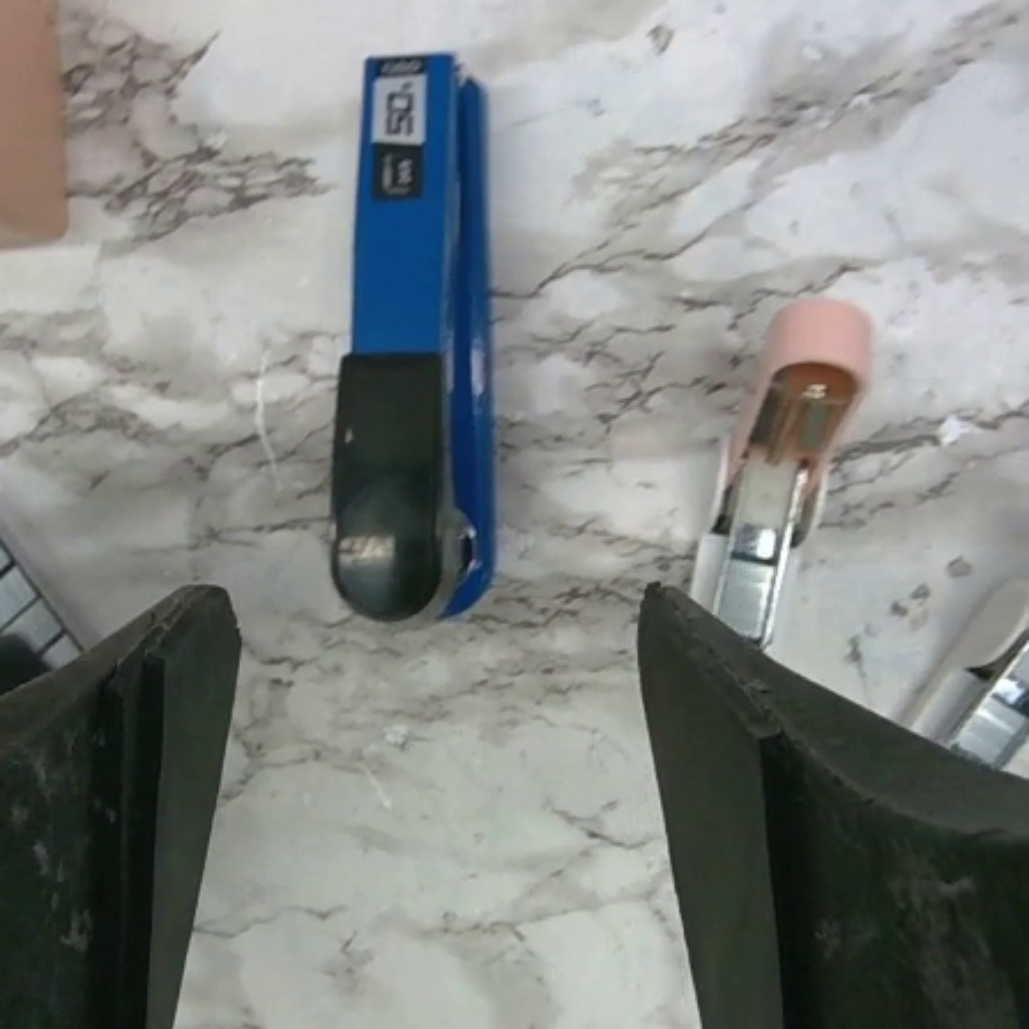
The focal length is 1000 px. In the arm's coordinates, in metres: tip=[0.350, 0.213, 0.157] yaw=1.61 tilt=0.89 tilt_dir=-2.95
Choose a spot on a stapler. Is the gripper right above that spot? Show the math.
Stapler: pixel (410, 498)
Spot straight below the gripper: (542, 550)
Offset right in the image ≈ -0.023 m
Offset up in the image ≈ 0.015 m
Image right, in the arm's axes = (cos(yaw), sin(yaw)) = (cos(1.61), sin(1.61)) = (-0.039, 0.999)
Image up, in the arm's axes = (-sin(yaw), cos(yaw)) = (-0.999, -0.039)
Move = offset right × image right + offset up × image up = -0.023 × (-0.039, 0.999) + 0.015 × (-0.999, -0.039) = (-0.014, -0.024) m
Goal = tip + move = (0.350, 0.213) + (-0.014, -0.024) = (0.336, 0.189) m
Distance to move = √((-0.014)² + (-0.024)²) = 0.028 m
Lined up (within 0.02 m)? 0.028 ≥ 0.02, so no
